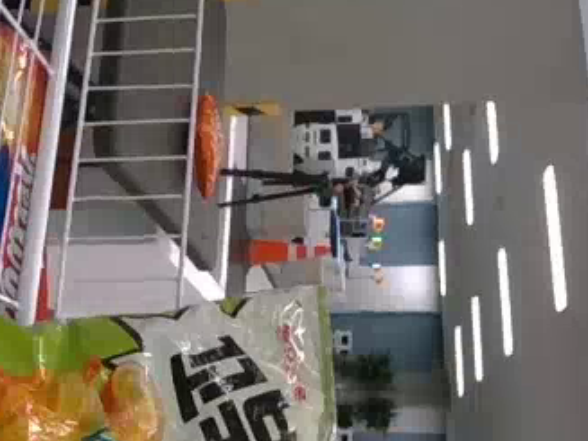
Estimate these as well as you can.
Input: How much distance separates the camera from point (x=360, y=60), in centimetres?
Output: Roughly 226.5 cm from the viewpoint.
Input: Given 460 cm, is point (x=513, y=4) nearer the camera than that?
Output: yes
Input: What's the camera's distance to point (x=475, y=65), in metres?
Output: I'd say 2.265 m.
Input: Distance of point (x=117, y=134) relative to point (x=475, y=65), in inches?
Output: My estimate is 58.4 in.
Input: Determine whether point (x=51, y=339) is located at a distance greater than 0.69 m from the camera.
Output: no
